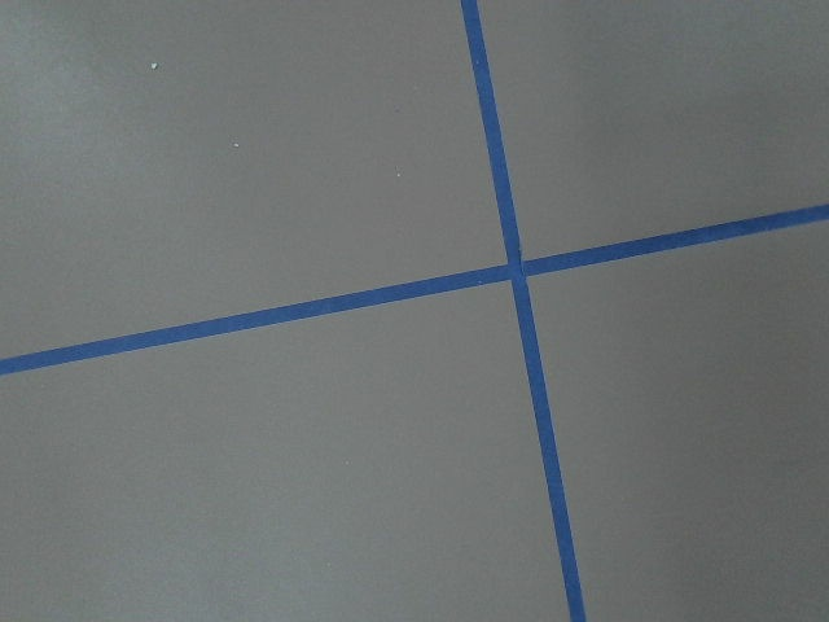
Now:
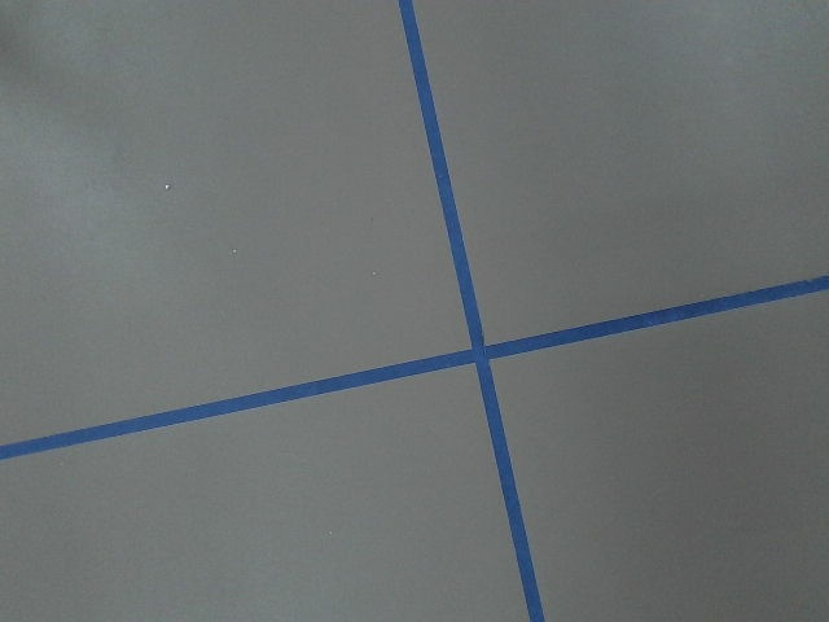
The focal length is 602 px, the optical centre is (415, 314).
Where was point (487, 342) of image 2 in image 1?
[525, 258]
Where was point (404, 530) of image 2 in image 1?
[427, 460]
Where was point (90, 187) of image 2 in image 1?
[61, 64]
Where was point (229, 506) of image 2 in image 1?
[233, 433]
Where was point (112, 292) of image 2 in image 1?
[92, 190]
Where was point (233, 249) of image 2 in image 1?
[234, 143]
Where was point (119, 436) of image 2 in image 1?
[106, 355]
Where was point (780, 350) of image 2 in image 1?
out of view
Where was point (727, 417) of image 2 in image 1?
[782, 344]
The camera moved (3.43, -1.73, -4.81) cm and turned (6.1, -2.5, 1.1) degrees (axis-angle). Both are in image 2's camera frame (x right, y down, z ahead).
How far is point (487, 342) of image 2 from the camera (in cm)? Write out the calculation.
Match in image 1: (525, 258)
Lens distortion: small
Corrected for the turn = (525, 258) rotated by (-6.1, 2.5, -1.1) degrees = (551, 320)
Parallax in x = 551 - 487 = 64 px
Pixels from centre = 551 - 415 = 136 px
Depth = (focal length * move right - pixels from centre * move ahead) / parallax = (602 * 3.43 - 136 * (-4.81)) / 64 = (2064.86 - (-654.16)) / 64 = 2719.02 / 64 = 42.5 cm
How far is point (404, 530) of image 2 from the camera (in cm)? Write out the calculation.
Match in image 1: (427, 460)
Lens distortion: small
Corrected for the turn = (427, 460) rotated by (-6.1, 2.5, -1.1) degrees = (458, 530)
Parallax in x = 458 - 404 = 54 px
Pixels from centre = 458 - 415 = 43 px
Depth = (focal length * move right - pixels from centre * move ahead) / parallax = (602 * 3.43 - 43 * (-4.81)) / 54 = (2064.86 - (-206.83)) / 54 = 2271.69 / 54 = 42.1 cm
